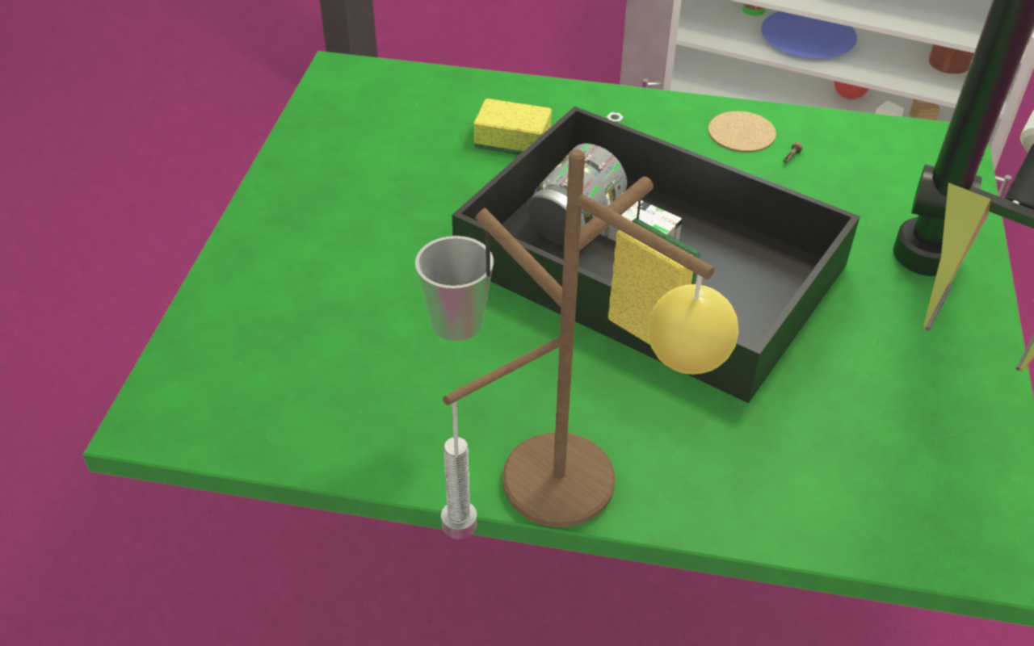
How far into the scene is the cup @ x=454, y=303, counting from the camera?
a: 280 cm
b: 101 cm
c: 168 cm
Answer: b
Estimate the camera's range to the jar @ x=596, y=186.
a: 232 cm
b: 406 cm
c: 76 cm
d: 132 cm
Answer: d
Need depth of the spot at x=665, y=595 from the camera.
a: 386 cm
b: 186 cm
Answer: b
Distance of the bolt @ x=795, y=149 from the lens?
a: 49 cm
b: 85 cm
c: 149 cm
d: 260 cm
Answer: c
